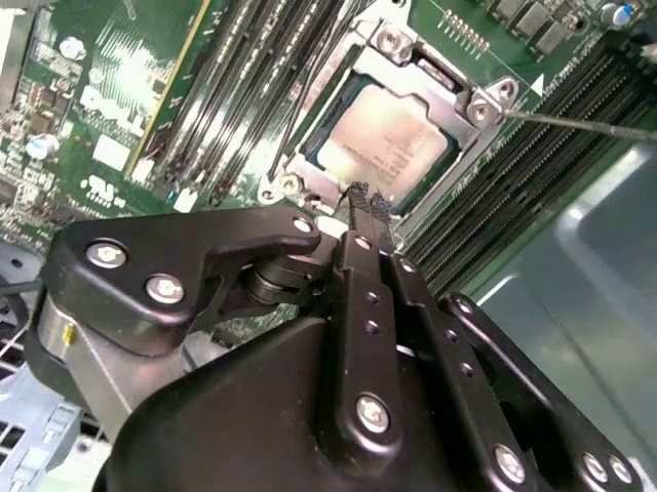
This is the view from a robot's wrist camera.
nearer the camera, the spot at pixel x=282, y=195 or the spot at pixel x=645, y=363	The spot at pixel x=645, y=363.
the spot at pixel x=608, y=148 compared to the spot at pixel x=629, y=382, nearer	The spot at pixel x=629, y=382.
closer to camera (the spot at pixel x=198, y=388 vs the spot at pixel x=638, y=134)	The spot at pixel x=198, y=388.
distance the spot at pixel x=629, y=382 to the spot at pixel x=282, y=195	6 inches.
